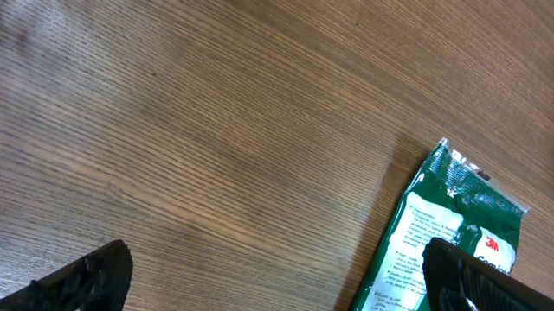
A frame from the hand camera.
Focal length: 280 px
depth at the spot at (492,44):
241 millimetres.
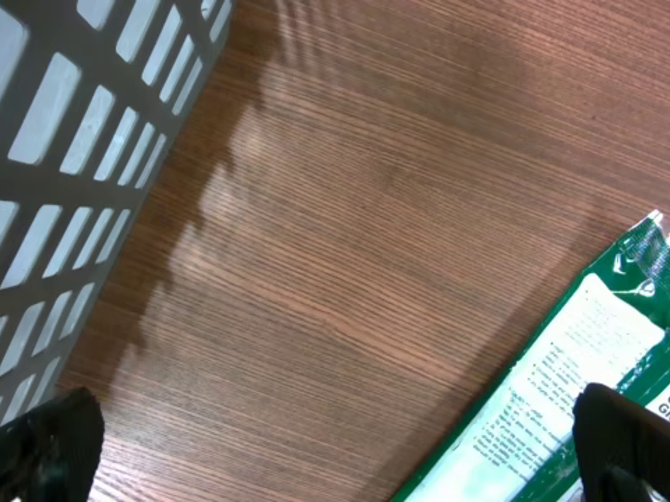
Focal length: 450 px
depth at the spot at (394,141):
252 millimetres.
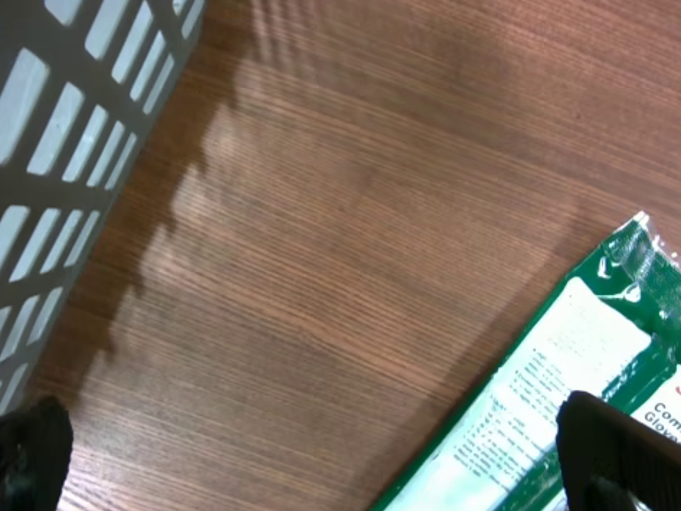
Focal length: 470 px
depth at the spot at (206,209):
246 millimetres.
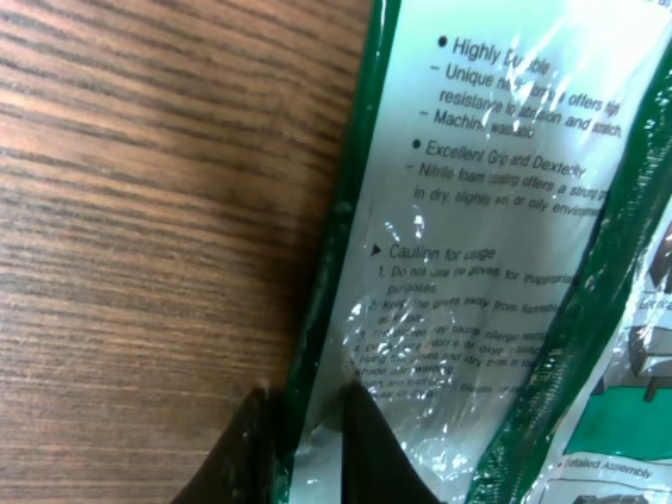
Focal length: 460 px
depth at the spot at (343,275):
86 millimetres.
